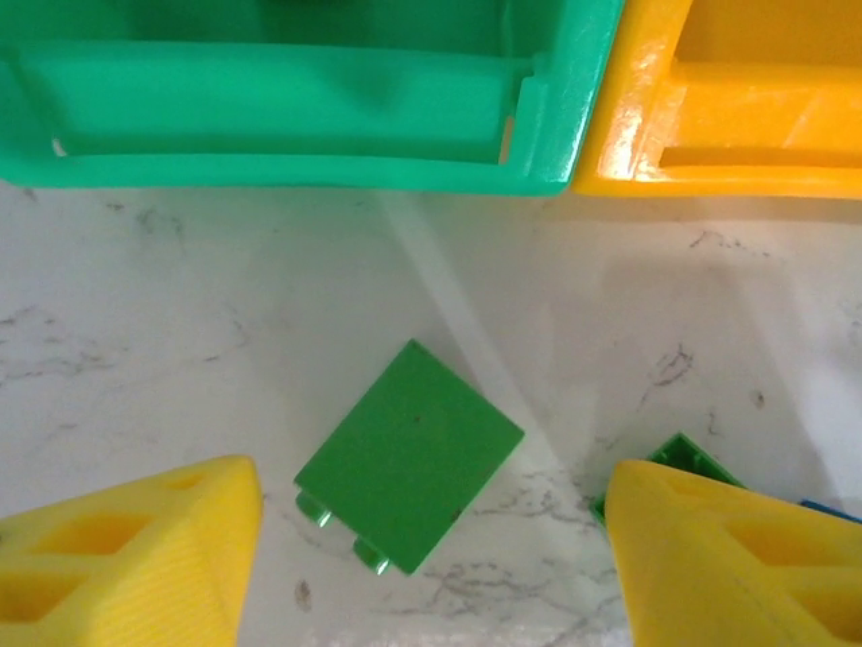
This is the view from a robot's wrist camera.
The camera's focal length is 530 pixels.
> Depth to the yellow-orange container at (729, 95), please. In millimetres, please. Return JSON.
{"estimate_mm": 103}
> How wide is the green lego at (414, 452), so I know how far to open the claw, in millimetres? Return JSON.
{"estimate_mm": 37}
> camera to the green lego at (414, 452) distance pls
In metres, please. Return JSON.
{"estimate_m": 0.109}
